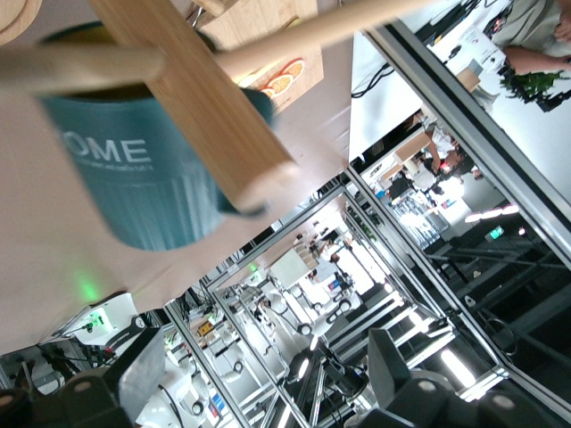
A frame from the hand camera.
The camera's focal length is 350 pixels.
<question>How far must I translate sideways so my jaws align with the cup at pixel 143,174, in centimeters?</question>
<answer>Close to 5.0cm to the left.</answer>
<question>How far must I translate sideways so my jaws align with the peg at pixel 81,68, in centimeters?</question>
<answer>Close to 5.2cm to the left.</answer>
